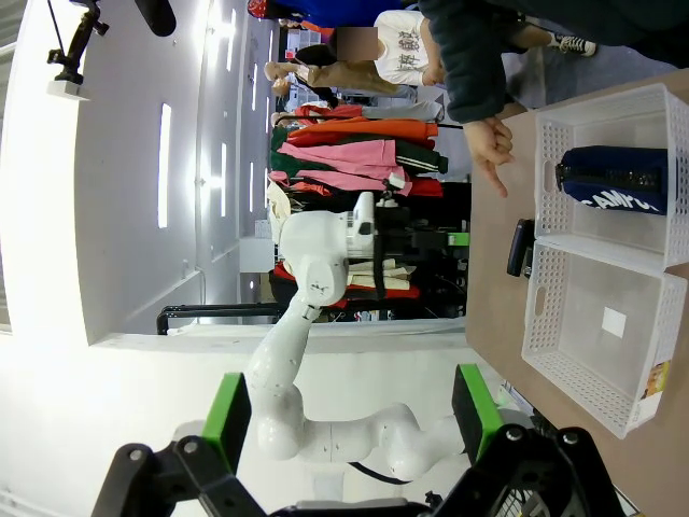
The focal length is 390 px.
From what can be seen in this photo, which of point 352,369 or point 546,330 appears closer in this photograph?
point 546,330

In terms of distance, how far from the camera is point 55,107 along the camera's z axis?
1598mm

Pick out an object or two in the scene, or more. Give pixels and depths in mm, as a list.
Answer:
- stapler [519, 248]: 711 mm

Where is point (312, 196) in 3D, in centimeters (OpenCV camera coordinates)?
(-16.6, -34.4, 194.0)

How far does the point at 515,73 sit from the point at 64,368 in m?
3.27

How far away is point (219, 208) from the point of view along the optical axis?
484.6cm

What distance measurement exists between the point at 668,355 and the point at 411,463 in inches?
26.23

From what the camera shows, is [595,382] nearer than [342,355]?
Yes

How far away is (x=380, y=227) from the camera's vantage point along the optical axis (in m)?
0.67

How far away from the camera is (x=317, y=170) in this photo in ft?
6.18

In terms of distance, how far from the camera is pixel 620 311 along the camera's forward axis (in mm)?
473

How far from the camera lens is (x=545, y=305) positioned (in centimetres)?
61.9

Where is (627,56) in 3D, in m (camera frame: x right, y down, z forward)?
(1.125, -0.834, 1.107)

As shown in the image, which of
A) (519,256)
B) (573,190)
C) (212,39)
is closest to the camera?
(573,190)

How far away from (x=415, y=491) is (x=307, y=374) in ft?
3.17

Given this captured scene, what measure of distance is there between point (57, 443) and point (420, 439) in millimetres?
2491

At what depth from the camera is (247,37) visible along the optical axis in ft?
18.55

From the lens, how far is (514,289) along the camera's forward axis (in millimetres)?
807
